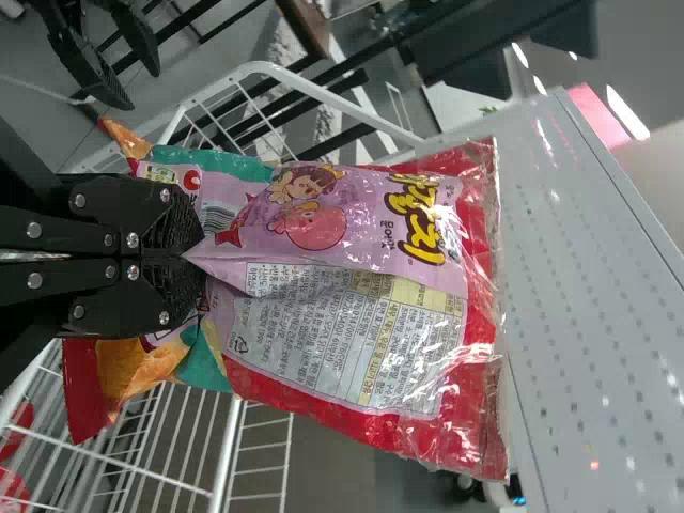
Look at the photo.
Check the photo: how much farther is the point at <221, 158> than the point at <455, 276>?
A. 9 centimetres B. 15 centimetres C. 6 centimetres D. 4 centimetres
D. 4 centimetres

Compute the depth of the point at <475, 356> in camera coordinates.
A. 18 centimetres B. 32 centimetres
A. 18 centimetres

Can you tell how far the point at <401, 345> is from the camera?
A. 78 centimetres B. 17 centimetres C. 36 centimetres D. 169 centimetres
B. 17 centimetres

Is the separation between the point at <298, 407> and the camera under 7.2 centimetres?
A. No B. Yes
A. No

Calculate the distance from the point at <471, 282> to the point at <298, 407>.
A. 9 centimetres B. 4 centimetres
A. 9 centimetres

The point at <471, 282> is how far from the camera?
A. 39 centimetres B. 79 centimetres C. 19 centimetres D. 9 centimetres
C. 19 centimetres

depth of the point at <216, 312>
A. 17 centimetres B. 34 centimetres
A. 17 centimetres

